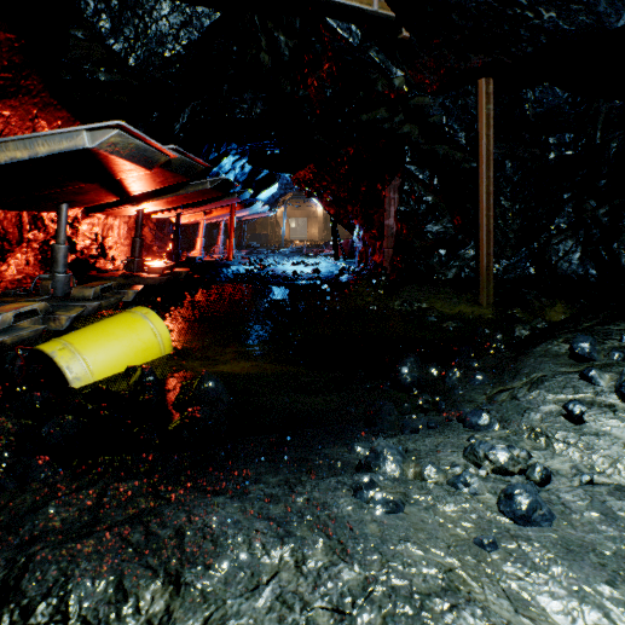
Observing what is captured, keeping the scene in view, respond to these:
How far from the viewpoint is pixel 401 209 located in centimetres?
835

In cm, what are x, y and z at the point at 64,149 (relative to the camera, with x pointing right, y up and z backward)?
(-226, 149, -336)

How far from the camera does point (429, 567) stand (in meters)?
1.37

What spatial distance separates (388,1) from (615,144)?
449 centimetres

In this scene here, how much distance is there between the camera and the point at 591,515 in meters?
1.73

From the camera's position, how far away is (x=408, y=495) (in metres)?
1.80

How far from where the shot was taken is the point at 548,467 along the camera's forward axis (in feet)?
7.09

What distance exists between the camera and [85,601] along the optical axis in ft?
4.25

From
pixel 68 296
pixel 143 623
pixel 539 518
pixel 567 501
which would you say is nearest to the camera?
pixel 143 623

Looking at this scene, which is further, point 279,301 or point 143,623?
point 279,301

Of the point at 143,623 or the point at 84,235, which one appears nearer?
the point at 143,623

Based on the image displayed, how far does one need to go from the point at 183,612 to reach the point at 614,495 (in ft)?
6.12

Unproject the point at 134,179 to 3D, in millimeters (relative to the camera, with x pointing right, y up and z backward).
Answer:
(-2668, 2010, -5599)

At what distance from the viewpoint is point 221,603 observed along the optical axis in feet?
4.17

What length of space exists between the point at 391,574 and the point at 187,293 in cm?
786

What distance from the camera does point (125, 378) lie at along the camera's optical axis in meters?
3.80

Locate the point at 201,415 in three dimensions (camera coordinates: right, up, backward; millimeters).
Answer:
(-766, -691, -2691)

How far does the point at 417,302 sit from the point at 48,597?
627 cm

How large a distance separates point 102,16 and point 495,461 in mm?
8243

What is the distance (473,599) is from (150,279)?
8.23m

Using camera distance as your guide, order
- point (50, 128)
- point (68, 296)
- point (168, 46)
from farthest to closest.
1. point (50, 128)
2. point (168, 46)
3. point (68, 296)

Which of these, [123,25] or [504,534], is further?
[123,25]

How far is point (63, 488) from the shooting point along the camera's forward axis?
84.1 inches
